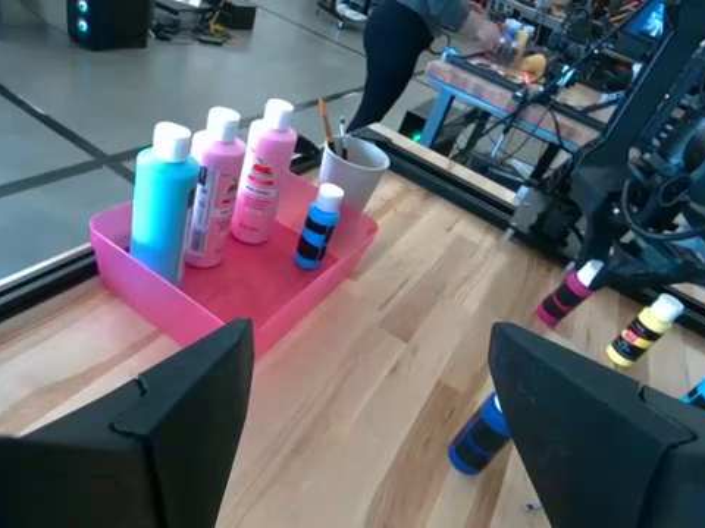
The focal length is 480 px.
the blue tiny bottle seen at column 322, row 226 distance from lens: 514 millimetres
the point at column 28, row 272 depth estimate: 401 millimetres
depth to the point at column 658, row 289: 767 millimetres
